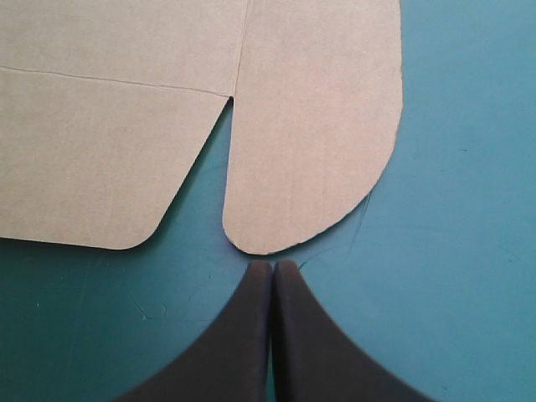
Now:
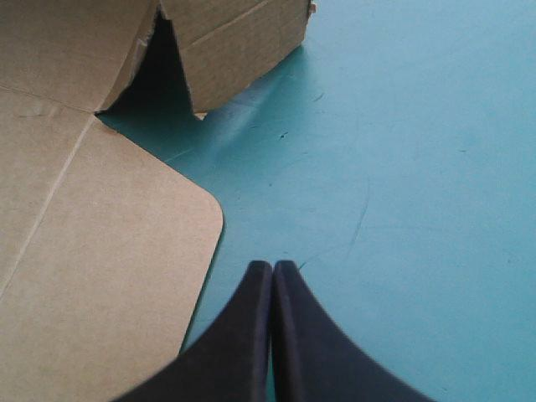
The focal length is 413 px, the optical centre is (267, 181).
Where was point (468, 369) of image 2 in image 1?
[469, 369]
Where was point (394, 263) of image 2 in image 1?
[395, 262]
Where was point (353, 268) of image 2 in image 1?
[353, 267]
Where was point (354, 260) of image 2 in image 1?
[354, 259]
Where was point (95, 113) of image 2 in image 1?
moved
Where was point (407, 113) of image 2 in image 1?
[407, 112]
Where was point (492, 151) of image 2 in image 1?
[492, 150]
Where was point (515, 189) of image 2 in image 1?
[516, 188]
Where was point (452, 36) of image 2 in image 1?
[453, 35]
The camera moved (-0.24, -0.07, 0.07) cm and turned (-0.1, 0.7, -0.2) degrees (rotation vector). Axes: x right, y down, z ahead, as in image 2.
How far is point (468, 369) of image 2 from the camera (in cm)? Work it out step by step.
Same point in image 1: (469, 369)
Lens distortion: small
Without the rotation = (469, 369) rotated by (0.1, -0.7, 0.2) degrees = (462, 368)
Shift in x = 462 − 468 = -6 px, too small to triangulate
Estimated depth ≈ 18.6 cm
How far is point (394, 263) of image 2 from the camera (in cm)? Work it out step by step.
Same point in image 1: (395, 262)
Lens distortion: small
Without the rotation = (395, 262) rotated by (0.1, -0.7, 0.2) degrees = (389, 261)
Shift in x = 389 − 394 = -5 px, too small to triangulate
Estimated depth ≈ 20.4 cm
